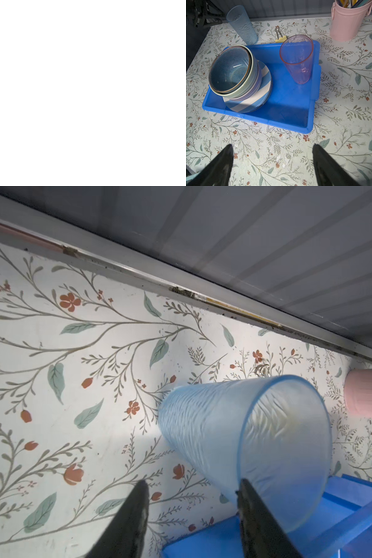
By how much should the gripper move forward to bring its tips level with the plastic bin at (367, 508) (cm)? Tell me briefly.
Answer:
9.7 cm.
Relative to the TCP, is the plastic bin at (367, 508) off to the right?
Answer:
yep
How far is it, along the gripper's heading, from the fingertips to the blue tumbler at (232, 437) (cm)? Tell me briefly.
Answer:
Roughly 2.0 cm ahead of the tips.
